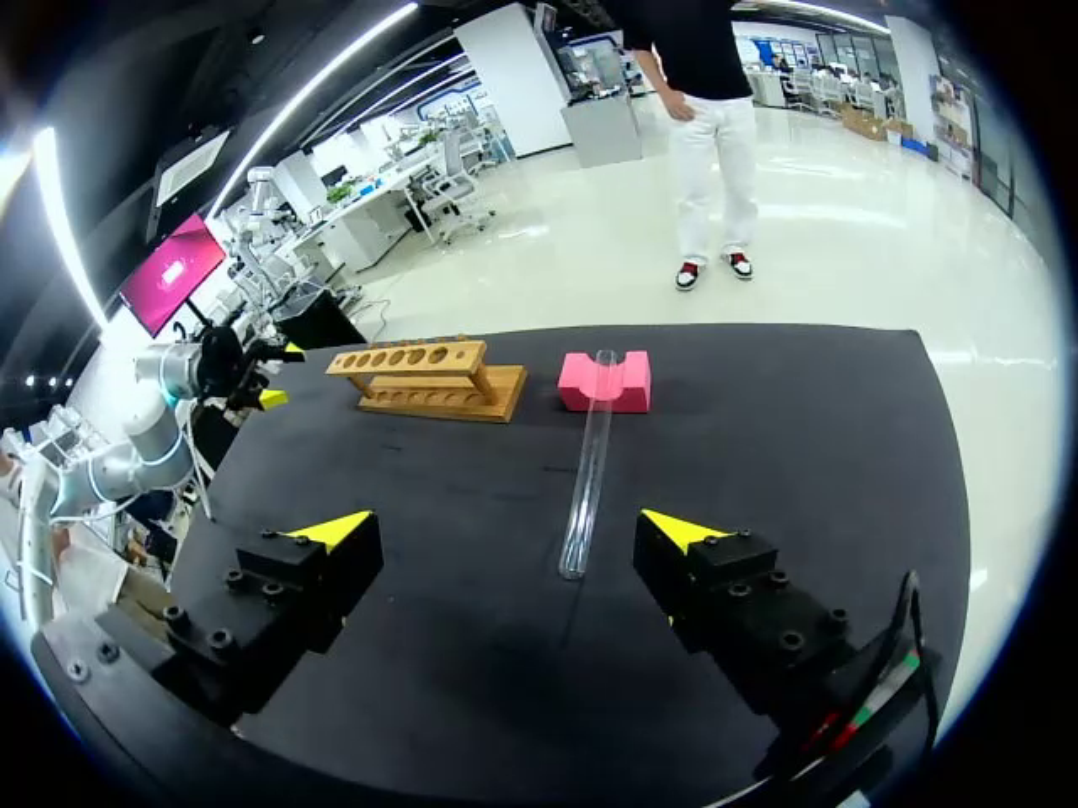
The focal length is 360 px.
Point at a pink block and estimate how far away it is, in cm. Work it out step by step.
Location: (630, 377)
Endpoints: (558, 382), (649, 382)
Size in the image = 649 - 558 = 91 px
Physical size ~ 8.1 cm
Distance from the camera = focal length * physical size / size in the image = 360 * 8.1 / 91 = 32.0 cm
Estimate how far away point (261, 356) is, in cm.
46.0
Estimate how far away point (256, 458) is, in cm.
53.1
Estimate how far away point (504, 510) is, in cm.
30.3
